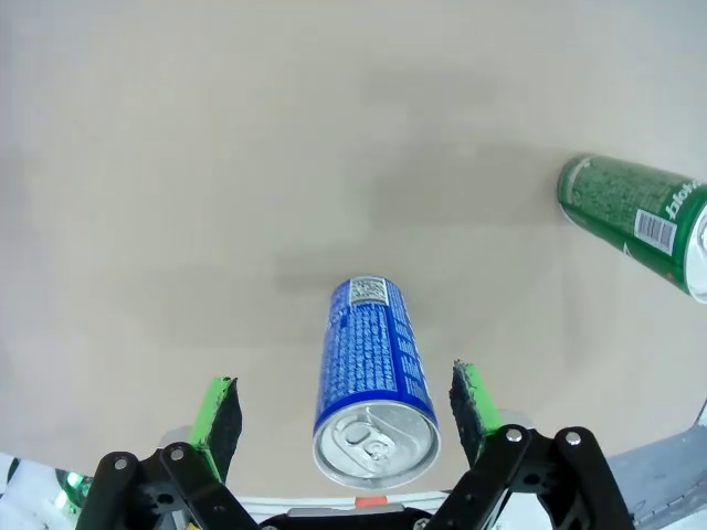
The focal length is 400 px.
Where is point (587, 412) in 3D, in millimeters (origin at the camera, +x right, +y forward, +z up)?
(221, 313, -131)

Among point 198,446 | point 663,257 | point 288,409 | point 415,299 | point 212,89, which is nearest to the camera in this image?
point 198,446

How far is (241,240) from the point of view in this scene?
255mm

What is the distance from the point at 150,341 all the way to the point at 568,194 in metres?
0.32

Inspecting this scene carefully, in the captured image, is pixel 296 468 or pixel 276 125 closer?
pixel 276 125

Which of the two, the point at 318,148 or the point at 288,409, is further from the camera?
the point at 288,409

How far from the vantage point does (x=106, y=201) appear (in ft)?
0.80

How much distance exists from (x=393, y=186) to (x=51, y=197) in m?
0.26

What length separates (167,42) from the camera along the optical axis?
0.682ft

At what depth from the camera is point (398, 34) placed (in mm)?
211

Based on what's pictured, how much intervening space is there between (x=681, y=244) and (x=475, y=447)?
120 millimetres

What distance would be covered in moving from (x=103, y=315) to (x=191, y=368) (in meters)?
0.09

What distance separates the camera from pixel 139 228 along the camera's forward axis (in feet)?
0.82

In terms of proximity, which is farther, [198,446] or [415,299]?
[415,299]

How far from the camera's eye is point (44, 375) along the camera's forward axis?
0.30 m

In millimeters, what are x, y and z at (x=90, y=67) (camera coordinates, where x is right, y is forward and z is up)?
(-188, 209, 147)

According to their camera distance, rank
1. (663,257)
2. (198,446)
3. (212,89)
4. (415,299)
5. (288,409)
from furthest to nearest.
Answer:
(288,409) > (415,299) > (212,89) > (663,257) > (198,446)

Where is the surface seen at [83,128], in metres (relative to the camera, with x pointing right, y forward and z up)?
(-0.195, 0.224, 0.105)

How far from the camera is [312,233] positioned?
25.4 cm

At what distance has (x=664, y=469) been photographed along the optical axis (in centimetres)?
174.7

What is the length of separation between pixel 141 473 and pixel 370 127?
0.21m

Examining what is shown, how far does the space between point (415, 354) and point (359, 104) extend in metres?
0.15

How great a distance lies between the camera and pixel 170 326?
276 mm
